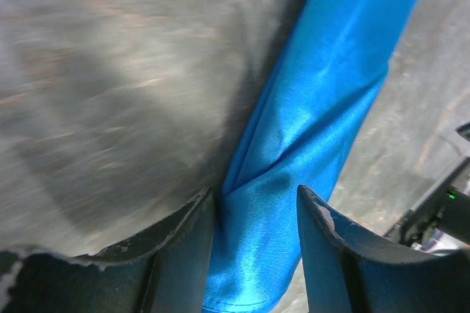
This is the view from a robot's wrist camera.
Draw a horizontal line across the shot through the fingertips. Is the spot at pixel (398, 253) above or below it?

below

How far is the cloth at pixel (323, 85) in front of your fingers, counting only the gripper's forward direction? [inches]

1.7 in

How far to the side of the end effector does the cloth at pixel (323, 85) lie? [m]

0.036 m to the right

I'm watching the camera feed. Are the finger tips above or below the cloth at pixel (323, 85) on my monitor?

below

